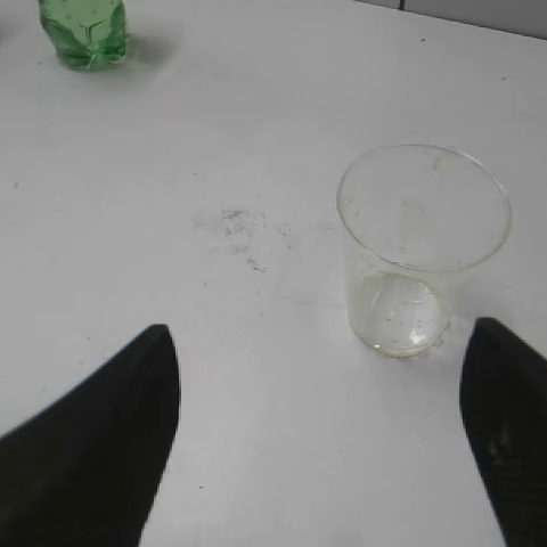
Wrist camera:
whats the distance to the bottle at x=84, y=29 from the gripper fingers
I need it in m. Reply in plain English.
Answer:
My estimate: 0.385 meters.
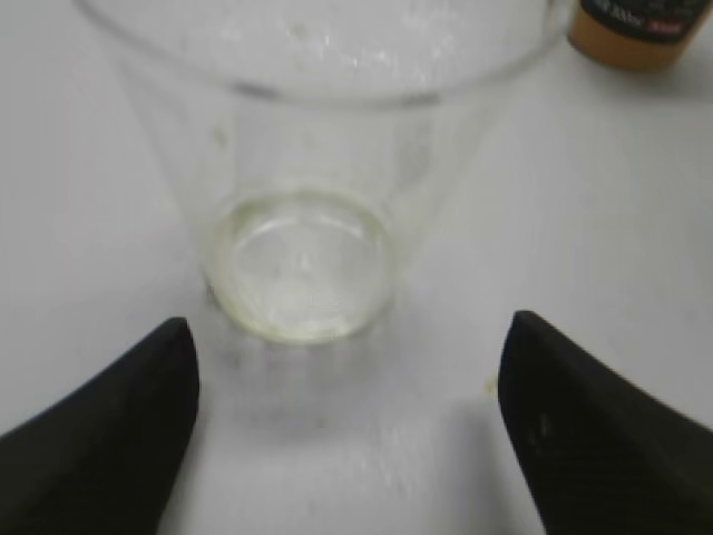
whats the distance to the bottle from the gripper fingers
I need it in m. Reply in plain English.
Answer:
My estimate: 0.186 meters.
